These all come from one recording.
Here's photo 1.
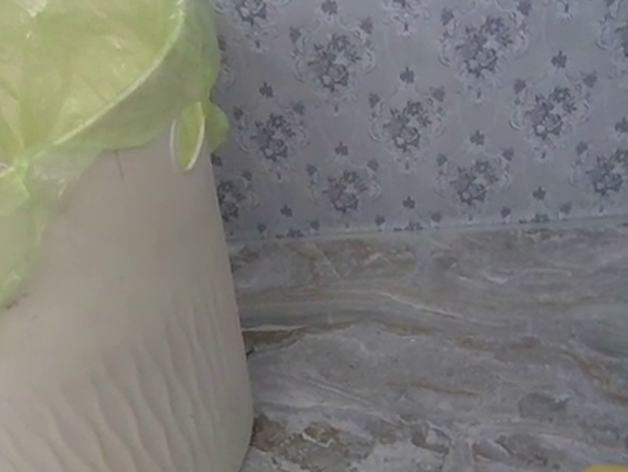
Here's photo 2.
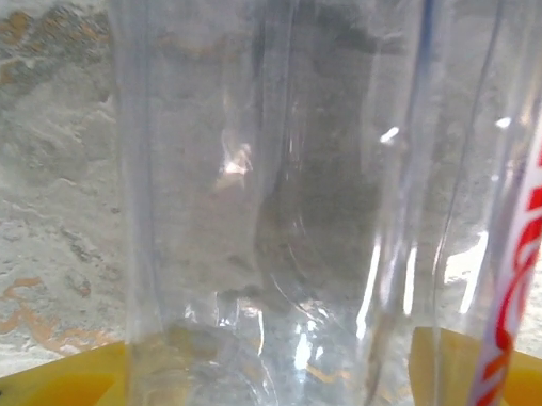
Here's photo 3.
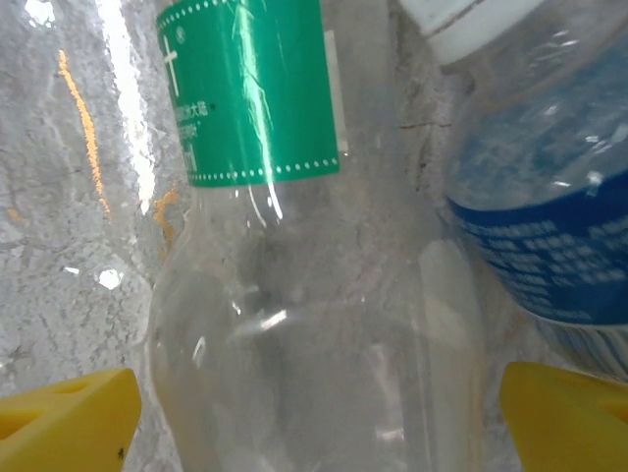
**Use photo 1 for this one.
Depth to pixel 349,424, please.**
46.1 cm

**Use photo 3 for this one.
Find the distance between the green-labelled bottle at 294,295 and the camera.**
11.8 cm

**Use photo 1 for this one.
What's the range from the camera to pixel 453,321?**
52.5 cm

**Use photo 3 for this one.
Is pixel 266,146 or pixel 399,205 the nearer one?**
Pixel 266,146

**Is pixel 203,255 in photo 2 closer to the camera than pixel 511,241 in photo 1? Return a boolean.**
True

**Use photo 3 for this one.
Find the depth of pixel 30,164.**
10.1 cm

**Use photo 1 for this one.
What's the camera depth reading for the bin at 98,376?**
27.6 cm

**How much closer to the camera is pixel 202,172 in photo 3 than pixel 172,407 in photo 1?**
26.2 cm

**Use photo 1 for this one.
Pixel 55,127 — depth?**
43.6 cm

